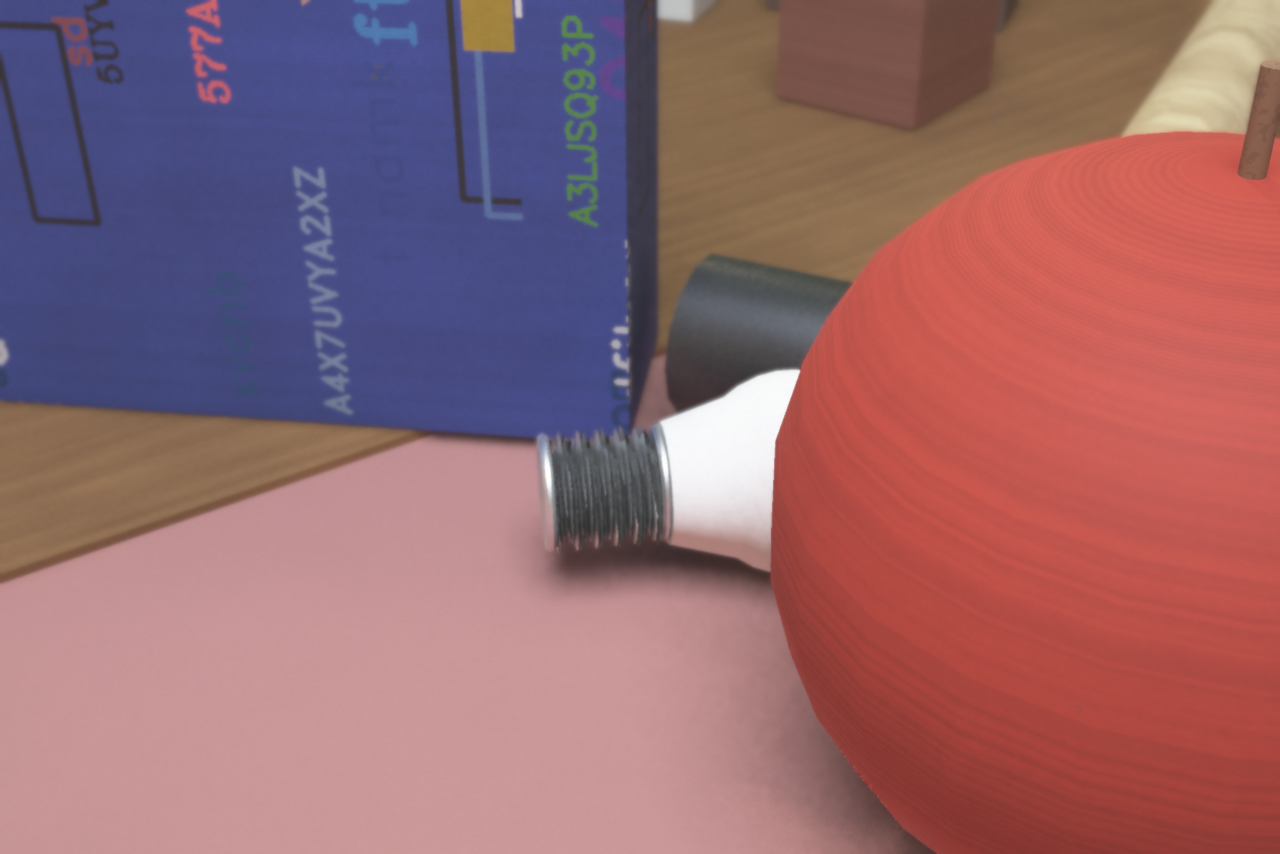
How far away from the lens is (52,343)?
247mm

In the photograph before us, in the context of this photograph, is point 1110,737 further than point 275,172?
No

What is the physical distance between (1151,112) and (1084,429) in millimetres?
203

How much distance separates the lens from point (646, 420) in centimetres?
25.2

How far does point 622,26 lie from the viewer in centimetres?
20.7

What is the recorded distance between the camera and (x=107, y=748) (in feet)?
0.612

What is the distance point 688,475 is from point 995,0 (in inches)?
8.69

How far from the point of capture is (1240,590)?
117 millimetres

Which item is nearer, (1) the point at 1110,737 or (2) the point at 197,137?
(1) the point at 1110,737

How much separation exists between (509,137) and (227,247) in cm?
4.9

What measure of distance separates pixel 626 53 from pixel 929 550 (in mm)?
105

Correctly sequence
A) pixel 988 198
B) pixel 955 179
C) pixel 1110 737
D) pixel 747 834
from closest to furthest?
pixel 1110 737 < pixel 988 198 < pixel 747 834 < pixel 955 179

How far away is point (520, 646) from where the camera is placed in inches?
7.98

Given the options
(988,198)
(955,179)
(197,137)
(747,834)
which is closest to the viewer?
(988,198)

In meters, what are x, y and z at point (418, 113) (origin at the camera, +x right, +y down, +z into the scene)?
(-0.032, -0.045, 0.217)

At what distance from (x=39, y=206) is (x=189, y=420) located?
4.1 centimetres

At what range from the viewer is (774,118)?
37.1 centimetres

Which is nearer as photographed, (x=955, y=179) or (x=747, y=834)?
(x=747, y=834)

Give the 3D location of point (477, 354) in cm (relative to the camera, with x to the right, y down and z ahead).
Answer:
(-2.5, -1.1, 23.7)

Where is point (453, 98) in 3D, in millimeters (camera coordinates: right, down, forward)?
(-26, -47, 216)

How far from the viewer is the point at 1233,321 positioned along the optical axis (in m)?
0.123

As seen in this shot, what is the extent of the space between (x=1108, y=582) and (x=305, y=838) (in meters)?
0.099

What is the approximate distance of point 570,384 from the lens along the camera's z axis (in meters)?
0.237
